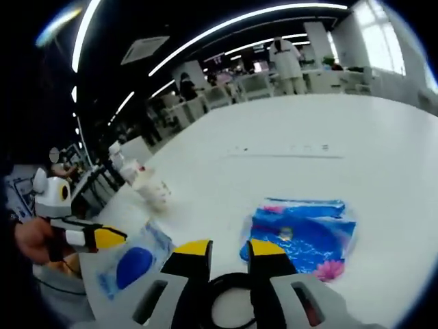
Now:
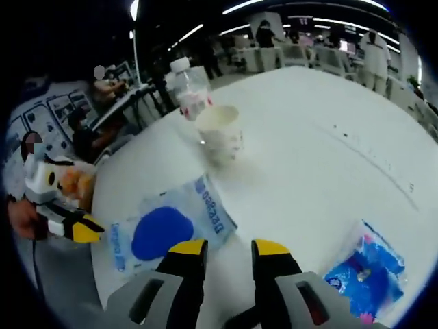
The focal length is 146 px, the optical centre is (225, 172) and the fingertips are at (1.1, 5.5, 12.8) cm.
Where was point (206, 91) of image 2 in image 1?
[136, 163]
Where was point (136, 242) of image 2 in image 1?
[119, 278]
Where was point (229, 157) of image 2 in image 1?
[161, 202]
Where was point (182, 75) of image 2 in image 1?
[118, 155]
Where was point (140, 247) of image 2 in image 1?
[122, 280]
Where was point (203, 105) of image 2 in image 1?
[136, 173]
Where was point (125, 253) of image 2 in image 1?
[114, 291]
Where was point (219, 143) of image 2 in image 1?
[149, 194]
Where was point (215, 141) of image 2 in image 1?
[147, 193]
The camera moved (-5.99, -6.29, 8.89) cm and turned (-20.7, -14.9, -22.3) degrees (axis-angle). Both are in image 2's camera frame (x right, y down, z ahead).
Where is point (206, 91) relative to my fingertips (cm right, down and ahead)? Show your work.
In image 1: (136, 163)
Lens distortion: too large to triangulate
Estimated depth ≈ 22.5 cm
Right of the camera ≈ -3.4 cm
Down from the camera ≈ -14.1 cm
Offset = (right, down, depth) - fingertips = (-3.4, -14.1, 22.5) - (1.1, 5.5, 12.8) = (-4.5, -19.6, 9.7) cm
Would the fingertips close on that exact spot? no
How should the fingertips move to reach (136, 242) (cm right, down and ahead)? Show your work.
In image 1: (119, 278)
Lens distortion: too large to triangulate
Estimated depth ≈ 17.4 cm
Right of the camera ≈ -13.7 cm
Down from the camera ≈ 10.9 cm
Offset = (right, down, depth) - fingertips = (-13.7, 10.9, 17.4) - (1.1, 5.5, 12.8) = (-14.8, 5.4, 4.6) cm
Would the fingertips close on that exact spot? no
